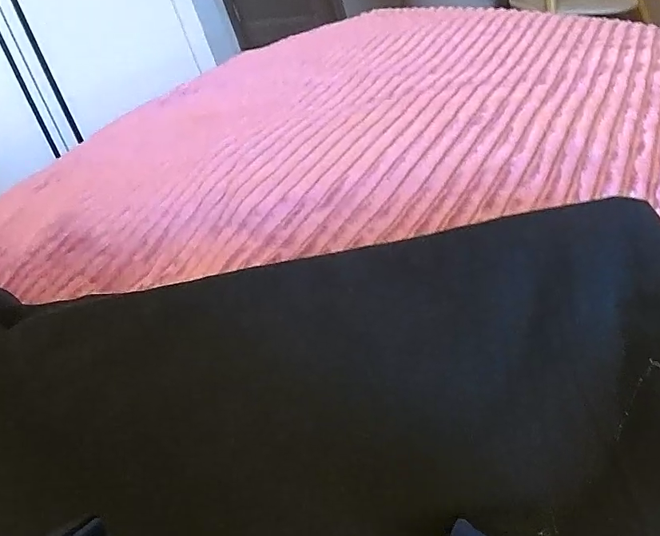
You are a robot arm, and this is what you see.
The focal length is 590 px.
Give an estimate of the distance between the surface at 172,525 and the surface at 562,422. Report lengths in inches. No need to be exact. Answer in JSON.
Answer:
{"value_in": 4}
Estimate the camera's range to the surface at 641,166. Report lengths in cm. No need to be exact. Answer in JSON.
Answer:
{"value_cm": 27}
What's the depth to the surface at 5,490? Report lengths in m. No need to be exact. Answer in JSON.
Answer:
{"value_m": 0.16}
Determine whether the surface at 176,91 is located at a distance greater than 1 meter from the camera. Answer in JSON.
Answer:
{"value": false}
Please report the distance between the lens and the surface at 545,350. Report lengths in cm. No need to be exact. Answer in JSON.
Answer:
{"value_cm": 16}
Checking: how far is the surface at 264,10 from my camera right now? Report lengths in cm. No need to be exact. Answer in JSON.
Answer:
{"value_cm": 265}
